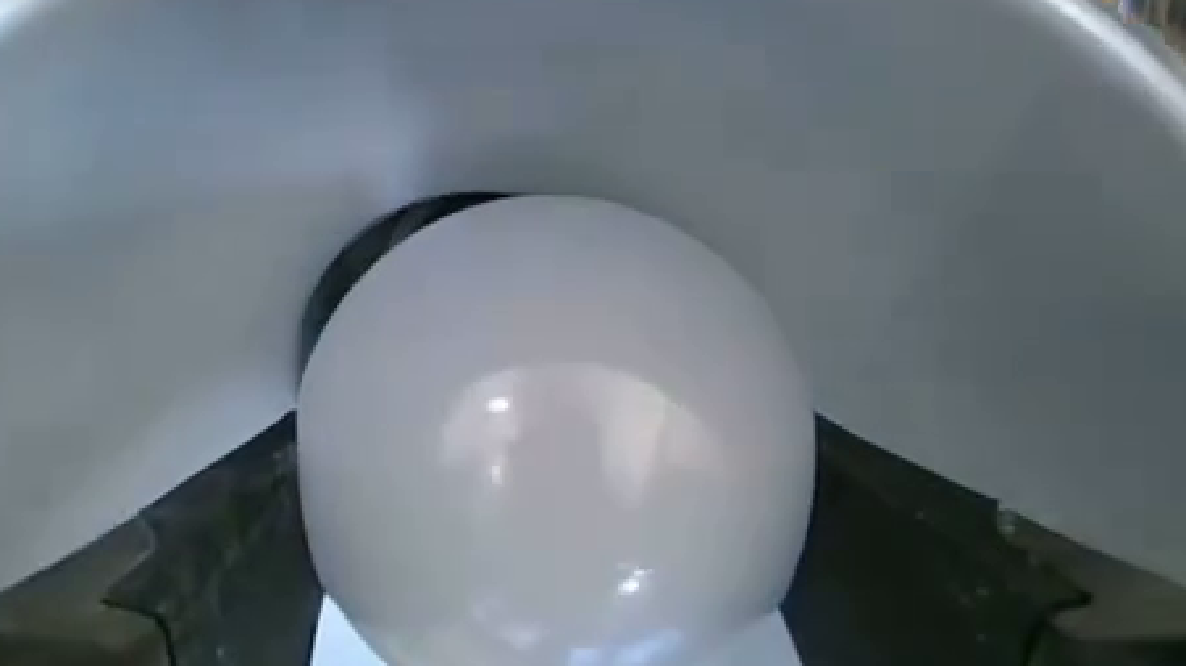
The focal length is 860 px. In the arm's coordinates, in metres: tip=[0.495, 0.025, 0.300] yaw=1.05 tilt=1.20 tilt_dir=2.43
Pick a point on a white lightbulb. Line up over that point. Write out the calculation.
White lightbulb: at (548, 467)
Spot straight below the gripper: (555, 457)
Gap right in the image ≈ -0.016 m
Gap up in the image ≈ -0.021 m
Image right, in the arm's axes = (cos(yaw), sin(yaw)) = (cos(1.05), sin(1.05)) = (0.498, 0.867)
Image up, in the arm's axes = (-sin(yaw), cos(yaw)) = (-0.867, 0.498)
Move = gap right × image right + gap up × image up = -0.016 × (0.498, 0.867) + (-0.021) × (-0.867, 0.498) = (0.010, -0.024) m
New position = tip + move = (0.495, 0.025) + (0.010, -0.024) = (0.505, 0.001) m
Distance to move = √(0.010² + (-0.024)²) = 0.026 m
Lined up before moving (within 0.02 m)? 0.026 ≥ 0.02, so no
